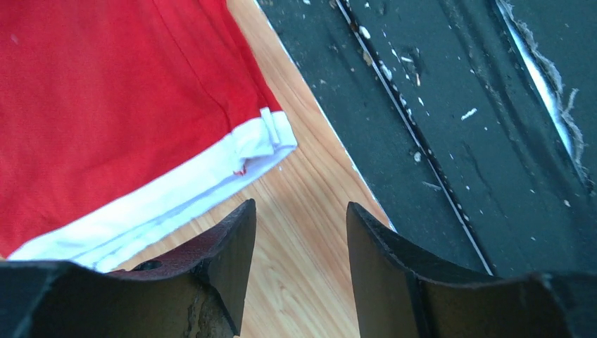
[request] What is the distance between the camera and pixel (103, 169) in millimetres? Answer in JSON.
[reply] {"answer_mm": 181}
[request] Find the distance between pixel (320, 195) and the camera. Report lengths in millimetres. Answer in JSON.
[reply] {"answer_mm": 182}
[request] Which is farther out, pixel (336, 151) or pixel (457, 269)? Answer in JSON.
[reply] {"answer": "pixel (336, 151)"}
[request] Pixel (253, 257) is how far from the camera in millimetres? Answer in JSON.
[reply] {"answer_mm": 194}
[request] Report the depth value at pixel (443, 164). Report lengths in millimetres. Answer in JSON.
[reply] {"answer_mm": 172}
